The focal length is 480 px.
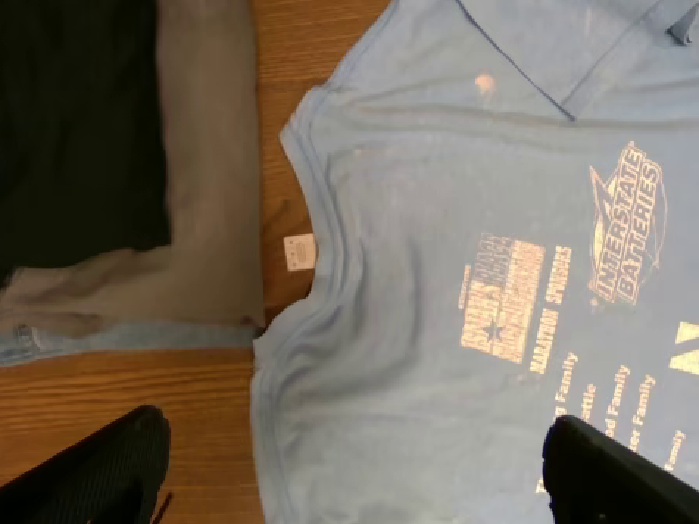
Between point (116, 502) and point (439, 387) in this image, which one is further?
point (439, 387)

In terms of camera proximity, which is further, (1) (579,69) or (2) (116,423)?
(1) (579,69)

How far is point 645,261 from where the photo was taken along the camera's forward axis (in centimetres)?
36.2

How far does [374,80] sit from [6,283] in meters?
0.280

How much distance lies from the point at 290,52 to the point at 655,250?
32.0 centimetres

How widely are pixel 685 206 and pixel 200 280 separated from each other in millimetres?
362

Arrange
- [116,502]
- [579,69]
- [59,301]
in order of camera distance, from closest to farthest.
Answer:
[116,502]
[59,301]
[579,69]

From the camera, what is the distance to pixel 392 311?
369mm

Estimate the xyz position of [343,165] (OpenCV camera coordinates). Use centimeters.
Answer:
(-0.4, -7.4, 36.7)

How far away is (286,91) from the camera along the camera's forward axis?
36.7cm

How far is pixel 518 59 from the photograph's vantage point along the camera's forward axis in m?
0.360

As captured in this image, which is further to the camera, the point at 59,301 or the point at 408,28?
the point at 408,28

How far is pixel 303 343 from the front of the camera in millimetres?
372

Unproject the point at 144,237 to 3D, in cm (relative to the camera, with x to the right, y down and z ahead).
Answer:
(-12.3, -1.5, 28.9)

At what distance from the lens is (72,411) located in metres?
0.379

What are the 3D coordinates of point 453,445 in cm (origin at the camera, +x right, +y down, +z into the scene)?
(8.2, 14.3, 37.1)

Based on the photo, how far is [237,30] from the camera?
321 mm

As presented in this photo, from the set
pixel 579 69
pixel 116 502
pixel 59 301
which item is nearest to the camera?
pixel 116 502

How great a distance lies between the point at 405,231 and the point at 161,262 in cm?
17.5

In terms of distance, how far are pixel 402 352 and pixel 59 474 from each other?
0.318 m

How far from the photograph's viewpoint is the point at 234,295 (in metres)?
0.323

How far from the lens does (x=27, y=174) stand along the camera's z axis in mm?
270

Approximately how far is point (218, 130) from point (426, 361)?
0.225m
